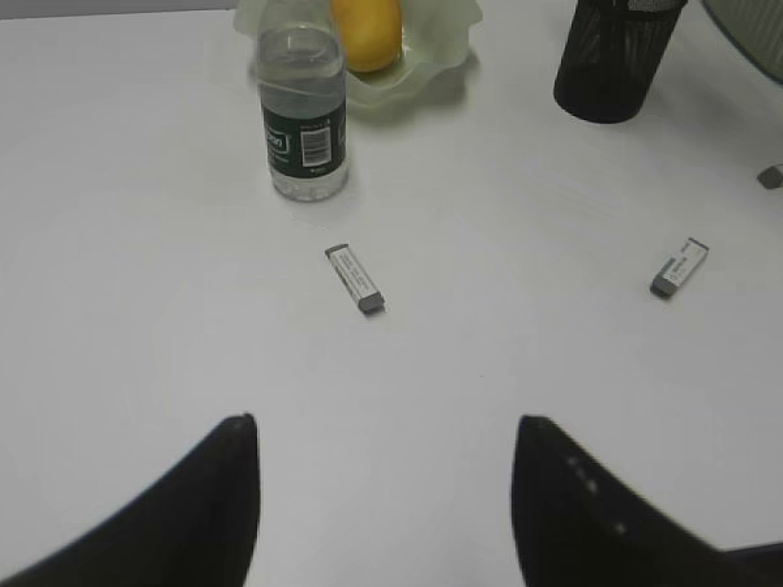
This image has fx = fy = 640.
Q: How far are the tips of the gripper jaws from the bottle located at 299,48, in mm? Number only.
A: 338
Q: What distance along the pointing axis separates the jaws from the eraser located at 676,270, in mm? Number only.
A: 313
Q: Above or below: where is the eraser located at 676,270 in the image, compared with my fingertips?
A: above
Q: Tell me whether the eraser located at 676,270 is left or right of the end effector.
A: right
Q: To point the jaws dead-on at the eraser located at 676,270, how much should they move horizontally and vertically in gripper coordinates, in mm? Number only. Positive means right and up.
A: [203, -72]
